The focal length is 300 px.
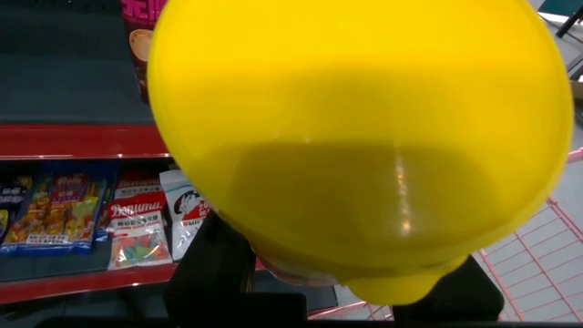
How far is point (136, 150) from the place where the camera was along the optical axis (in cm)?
36.6

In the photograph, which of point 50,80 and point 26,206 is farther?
point 26,206

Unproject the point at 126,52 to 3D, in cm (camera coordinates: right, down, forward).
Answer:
(-25.5, -17.6, 46.5)

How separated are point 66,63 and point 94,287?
472 millimetres

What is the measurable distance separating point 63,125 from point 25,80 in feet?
0.34

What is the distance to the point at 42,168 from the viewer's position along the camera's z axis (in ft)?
2.37

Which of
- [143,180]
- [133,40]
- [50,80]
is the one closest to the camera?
[133,40]

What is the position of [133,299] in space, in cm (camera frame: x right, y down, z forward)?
(-49.9, 43.0, 95.5)

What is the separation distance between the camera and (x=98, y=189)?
2.369 ft

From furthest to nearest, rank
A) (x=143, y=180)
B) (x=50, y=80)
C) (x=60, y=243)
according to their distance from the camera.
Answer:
(x=143, y=180) > (x=60, y=243) > (x=50, y=80)

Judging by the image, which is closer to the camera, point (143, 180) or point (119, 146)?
point (119, 146)

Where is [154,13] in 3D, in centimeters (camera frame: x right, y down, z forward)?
(-13.5, -15.2, 29.7)

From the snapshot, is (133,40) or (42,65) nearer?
(133,40)

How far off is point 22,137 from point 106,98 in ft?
0.31

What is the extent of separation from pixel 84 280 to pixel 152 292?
14.99 inches

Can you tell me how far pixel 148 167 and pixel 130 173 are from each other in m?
0.05

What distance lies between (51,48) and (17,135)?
0.588ft

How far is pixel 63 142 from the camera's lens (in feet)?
1.13

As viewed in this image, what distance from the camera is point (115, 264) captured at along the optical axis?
2.128 feet

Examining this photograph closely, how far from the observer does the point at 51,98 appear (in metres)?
0.36

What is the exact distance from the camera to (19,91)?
36.4cm

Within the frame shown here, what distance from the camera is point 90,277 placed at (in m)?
0.63

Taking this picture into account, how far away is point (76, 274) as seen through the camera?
628mm
